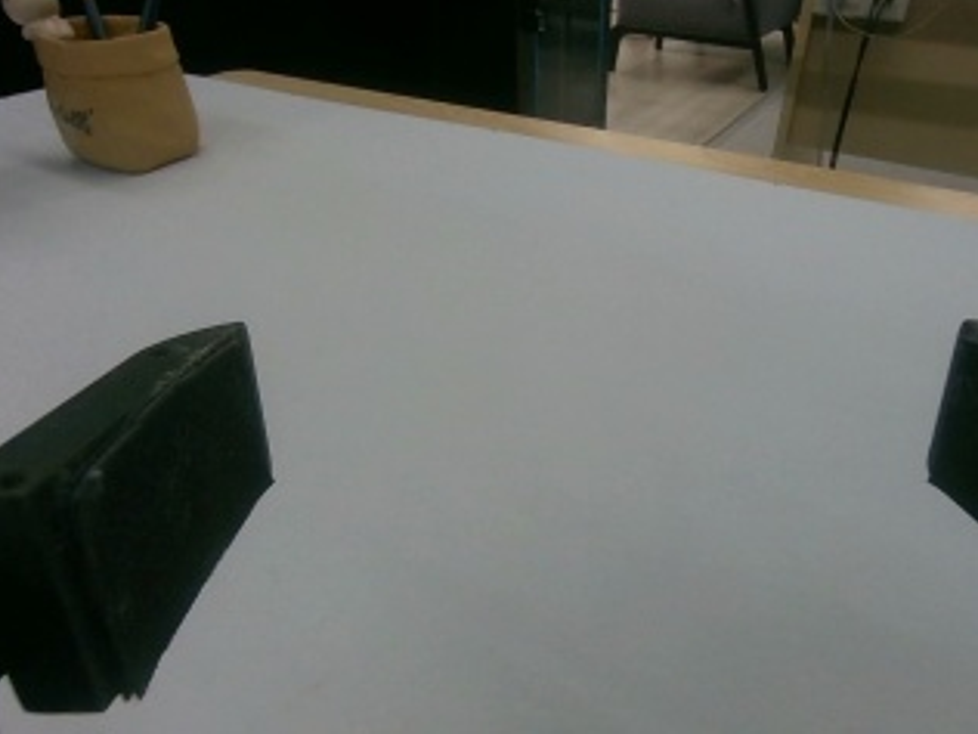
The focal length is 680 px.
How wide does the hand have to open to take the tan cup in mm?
77
